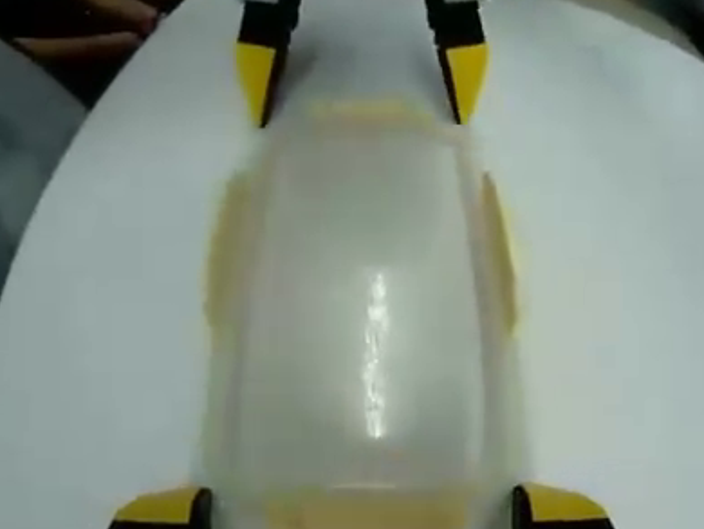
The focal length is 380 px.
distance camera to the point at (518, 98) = 8 in
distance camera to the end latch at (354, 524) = 4 in
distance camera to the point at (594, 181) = 7 in
